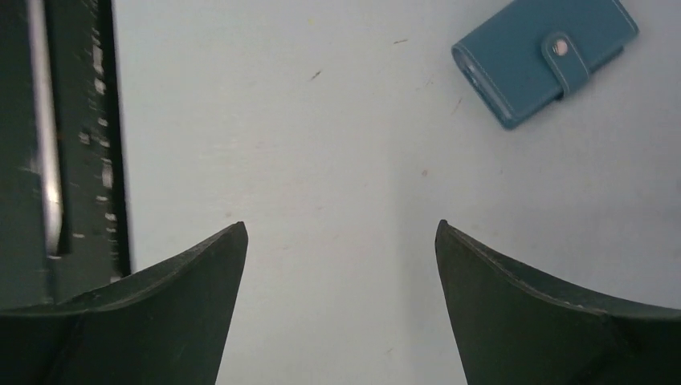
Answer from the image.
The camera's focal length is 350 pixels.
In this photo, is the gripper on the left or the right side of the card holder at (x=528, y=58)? left
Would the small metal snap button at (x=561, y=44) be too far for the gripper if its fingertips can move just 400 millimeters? no
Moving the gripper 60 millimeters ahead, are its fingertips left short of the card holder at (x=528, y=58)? yes
